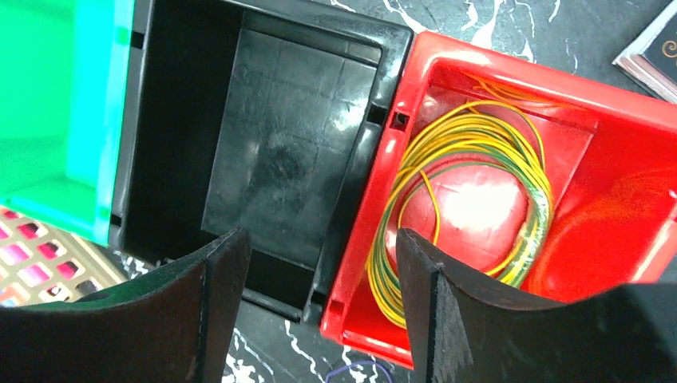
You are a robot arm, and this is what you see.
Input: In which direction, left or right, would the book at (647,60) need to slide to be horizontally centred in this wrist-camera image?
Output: Left
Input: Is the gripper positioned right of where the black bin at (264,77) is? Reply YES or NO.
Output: YES
